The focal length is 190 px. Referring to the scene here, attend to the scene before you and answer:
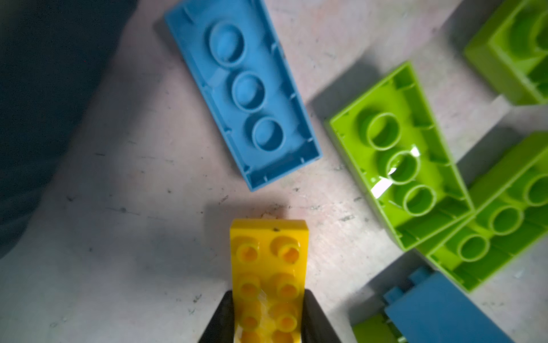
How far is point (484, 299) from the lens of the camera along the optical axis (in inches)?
4.17

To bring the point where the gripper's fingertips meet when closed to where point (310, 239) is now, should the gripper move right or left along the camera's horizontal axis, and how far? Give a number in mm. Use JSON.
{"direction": "right", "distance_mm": 23}

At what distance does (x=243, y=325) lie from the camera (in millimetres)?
84

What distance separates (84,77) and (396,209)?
14.2 cm

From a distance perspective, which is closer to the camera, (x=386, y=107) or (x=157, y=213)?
(x=386, y=107)

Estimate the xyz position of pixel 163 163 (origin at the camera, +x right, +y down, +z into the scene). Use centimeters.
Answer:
(-4.8, -1.0, 8.9)

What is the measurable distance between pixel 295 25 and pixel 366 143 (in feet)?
0.16

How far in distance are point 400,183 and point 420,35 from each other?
53mm

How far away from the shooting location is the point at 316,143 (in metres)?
0.07

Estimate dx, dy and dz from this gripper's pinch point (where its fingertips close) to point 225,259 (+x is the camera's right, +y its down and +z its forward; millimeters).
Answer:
(-21, -15, 8)

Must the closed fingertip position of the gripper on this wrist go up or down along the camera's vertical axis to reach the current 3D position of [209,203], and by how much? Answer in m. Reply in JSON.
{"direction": "up", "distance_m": 0.043}

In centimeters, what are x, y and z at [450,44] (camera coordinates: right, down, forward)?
(7.0, -5.1, 7.4)

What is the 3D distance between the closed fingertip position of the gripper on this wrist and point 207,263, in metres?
0.04

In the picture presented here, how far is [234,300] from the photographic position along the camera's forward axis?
0.274 feet

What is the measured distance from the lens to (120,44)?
7.5 centimetres

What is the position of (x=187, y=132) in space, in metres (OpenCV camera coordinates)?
(-0.035, -0.022, 0.084)

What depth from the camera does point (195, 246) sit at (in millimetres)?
100

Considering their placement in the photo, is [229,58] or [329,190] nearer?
[229,58]

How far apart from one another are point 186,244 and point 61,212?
0.208 ft

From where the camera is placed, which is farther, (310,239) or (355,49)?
(310,239)

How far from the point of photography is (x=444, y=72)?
0.251 feet

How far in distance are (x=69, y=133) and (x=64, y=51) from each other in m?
0.03

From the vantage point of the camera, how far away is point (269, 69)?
2.79 inches

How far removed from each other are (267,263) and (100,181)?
0.09 m

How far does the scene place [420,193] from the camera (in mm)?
83
